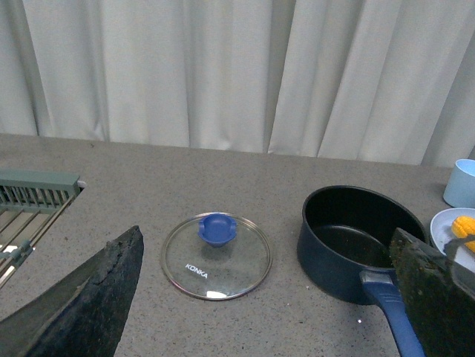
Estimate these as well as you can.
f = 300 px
Q1. Toward which side of the frame must the plate at (441,224) be moved to get to the lid at (217,256)? Choose left or right.
A. left
B. right
A1. A. left

Q2. Please say which way the pot at (350,223) must be moved horizontally for it to be centred in this photo.
A. right
B. left
A2. B. left

Q3. width of the lid at (217,256) more than 100 millimetres?
A. No
B. Yes
A3. B. Yes

Q4. In this wrist-camera shot, is the pot at (350,223) to the right or the left of the corn at (464,224)?
A. right
B. left
A4. B. left

